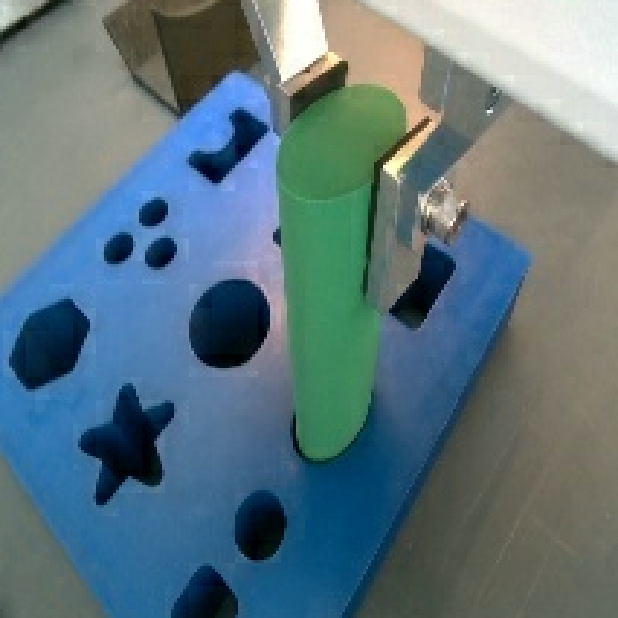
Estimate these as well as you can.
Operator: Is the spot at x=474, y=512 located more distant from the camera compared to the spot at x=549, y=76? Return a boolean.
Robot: True
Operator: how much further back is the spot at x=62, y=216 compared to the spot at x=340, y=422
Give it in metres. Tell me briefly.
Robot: About 0.171 m.
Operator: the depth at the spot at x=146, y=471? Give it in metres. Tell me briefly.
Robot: Roughly 0.250 m.
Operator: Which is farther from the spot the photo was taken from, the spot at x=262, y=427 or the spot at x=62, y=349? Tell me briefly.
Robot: The spot at x=62, y=349 is farther.
